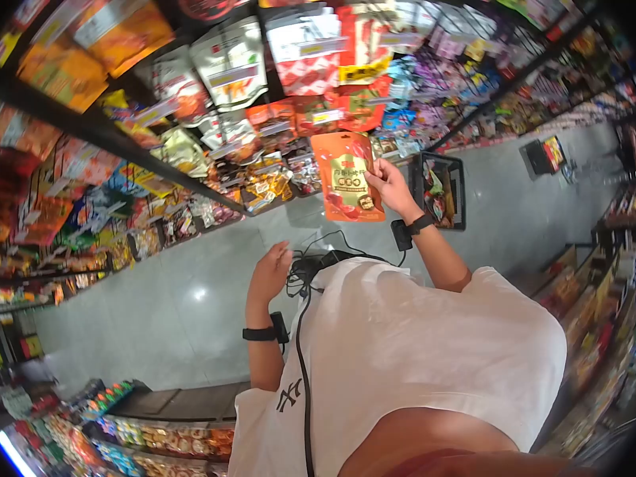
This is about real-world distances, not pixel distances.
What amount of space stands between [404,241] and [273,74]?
0.565 m

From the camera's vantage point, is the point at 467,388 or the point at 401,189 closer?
the point at 467,388

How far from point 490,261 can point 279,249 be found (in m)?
1.636

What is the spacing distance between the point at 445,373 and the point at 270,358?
1.089 ft

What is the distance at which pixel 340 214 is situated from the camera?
0.594 meters

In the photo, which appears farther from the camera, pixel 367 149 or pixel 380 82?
pixel 380 82

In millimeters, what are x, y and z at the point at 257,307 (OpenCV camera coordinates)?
(-114, 132, 442)

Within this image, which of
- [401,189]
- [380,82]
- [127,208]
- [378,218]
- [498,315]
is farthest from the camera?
[127,208]

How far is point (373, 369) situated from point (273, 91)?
71.1 cm

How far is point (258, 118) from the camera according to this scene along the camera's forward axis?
68.5 cm

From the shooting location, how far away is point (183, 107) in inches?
19.96

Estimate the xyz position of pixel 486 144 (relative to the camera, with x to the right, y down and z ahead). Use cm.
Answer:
(113.8, -63.0, 126.5)

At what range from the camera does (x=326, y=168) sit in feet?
1.764

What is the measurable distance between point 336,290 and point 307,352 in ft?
0.557

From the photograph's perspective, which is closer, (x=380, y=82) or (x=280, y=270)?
(x=280, y=270)

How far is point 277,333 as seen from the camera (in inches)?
18.45

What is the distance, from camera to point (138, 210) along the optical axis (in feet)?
3.136

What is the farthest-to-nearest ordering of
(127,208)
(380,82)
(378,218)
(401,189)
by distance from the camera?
(127,208) → (380,82) → (378,218) → (401,189)

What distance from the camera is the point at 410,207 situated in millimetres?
462

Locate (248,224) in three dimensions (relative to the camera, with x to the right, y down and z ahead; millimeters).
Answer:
(-417, -84, 1429)

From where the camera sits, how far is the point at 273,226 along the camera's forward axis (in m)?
1.488

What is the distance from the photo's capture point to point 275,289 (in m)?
0.463

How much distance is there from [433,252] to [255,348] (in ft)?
1.274
